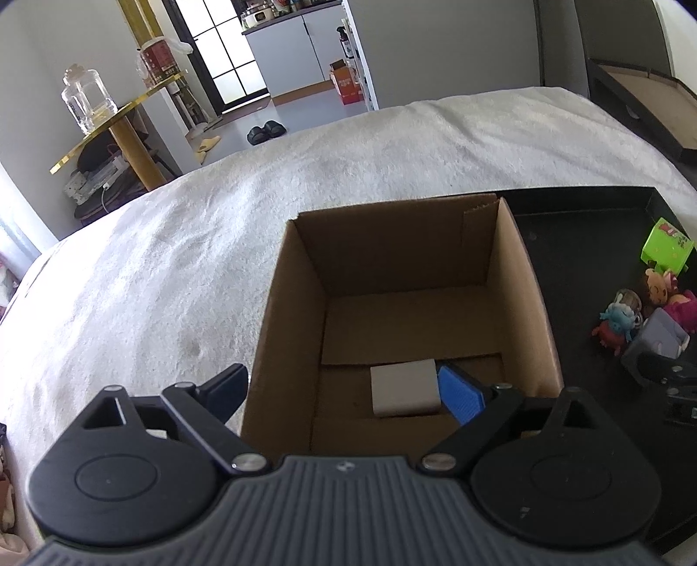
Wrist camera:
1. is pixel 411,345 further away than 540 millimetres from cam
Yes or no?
no
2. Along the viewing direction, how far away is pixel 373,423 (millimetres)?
209 millimetres
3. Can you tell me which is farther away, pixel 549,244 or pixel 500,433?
pixel 549,244
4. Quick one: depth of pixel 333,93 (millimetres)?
2186 millimetres
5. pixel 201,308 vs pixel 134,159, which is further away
pixel 134,159
